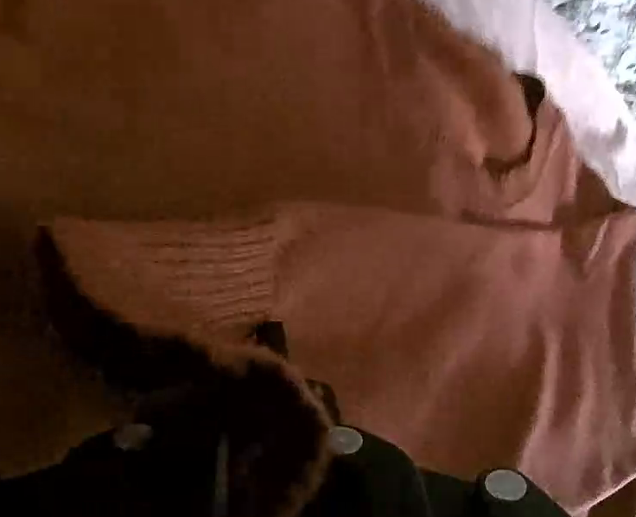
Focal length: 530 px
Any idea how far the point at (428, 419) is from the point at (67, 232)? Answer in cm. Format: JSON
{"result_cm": 15.3}
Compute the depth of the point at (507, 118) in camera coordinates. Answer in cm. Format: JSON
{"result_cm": 28.9}
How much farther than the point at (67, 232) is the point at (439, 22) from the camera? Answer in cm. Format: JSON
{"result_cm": 15.0}
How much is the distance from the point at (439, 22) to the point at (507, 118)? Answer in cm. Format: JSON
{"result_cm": 7.0}
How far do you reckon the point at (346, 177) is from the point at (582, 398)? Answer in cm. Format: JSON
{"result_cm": 22.1}
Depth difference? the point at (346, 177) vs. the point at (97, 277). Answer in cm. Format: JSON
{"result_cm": 9.0}
